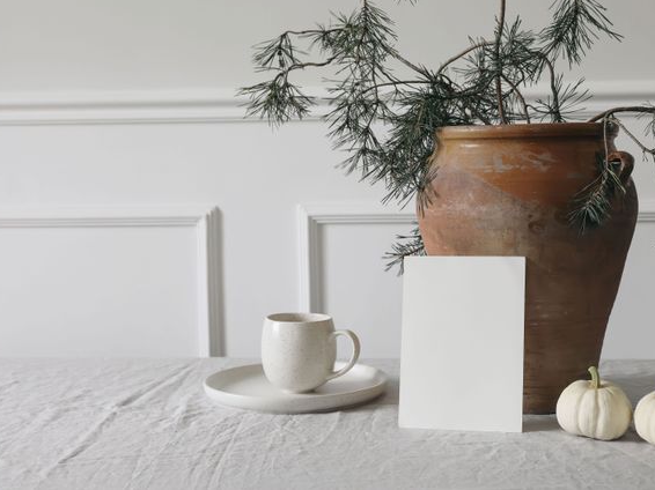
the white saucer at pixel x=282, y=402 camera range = 148.8 cm
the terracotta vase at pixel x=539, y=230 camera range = 142.2 cm
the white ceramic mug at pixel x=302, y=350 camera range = 152.5 cm
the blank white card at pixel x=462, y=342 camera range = 144.2 cm
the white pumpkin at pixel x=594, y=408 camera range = 136.9 cm
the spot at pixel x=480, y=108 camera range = 159.5 cm
